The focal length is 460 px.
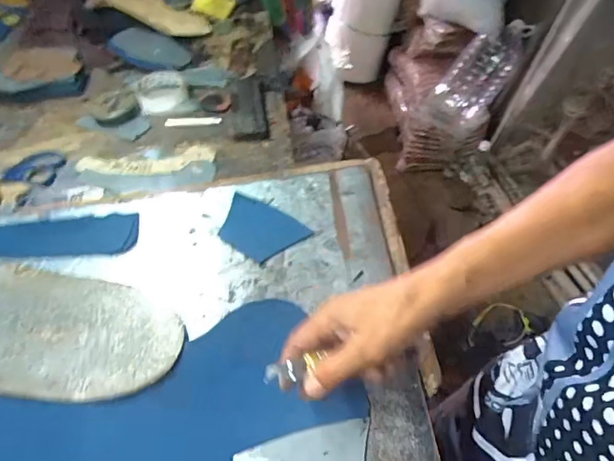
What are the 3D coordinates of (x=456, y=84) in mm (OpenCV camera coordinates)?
(549, -535, 1684)

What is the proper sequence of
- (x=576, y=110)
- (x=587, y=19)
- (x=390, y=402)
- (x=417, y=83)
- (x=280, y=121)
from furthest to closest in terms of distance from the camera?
(x=417, y=83) → (x=576, y=110) → (x=587, y=19) → (x=280, y=121) → (x=390, y=402)

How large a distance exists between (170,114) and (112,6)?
1.253 feet

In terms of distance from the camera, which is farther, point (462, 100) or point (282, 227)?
point (462, 100)

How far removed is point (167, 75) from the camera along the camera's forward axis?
2.686ft

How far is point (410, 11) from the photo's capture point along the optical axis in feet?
6.601

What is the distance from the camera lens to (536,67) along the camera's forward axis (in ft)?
5.426

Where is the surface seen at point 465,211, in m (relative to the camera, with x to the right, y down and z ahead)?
(0.621, -0.076, 1.804)

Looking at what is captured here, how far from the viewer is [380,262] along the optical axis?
1.712 feet

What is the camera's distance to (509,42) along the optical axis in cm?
162.5

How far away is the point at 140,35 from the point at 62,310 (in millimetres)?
612

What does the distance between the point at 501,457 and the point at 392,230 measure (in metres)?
0.262

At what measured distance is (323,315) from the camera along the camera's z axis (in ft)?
1.254

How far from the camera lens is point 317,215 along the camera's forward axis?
57.0 centimetres

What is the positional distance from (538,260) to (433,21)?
171.3 centimetres

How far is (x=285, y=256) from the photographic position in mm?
542

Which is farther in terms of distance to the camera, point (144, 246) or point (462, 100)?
point (462, 100)

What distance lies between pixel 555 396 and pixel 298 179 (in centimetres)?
38.7

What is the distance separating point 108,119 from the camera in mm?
744

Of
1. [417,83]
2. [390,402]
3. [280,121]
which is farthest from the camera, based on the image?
[417,83]

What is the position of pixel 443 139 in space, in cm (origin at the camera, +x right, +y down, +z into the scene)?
(51.4, -34.4, 173.3)

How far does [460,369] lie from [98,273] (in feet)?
1.905

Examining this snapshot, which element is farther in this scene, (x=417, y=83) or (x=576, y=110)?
(x=417, y=83)
